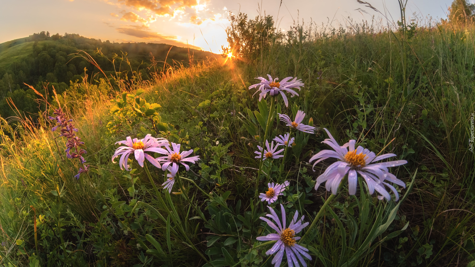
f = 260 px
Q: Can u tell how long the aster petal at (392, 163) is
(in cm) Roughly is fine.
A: 2 cm
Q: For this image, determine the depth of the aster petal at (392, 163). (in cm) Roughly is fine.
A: 15 cm
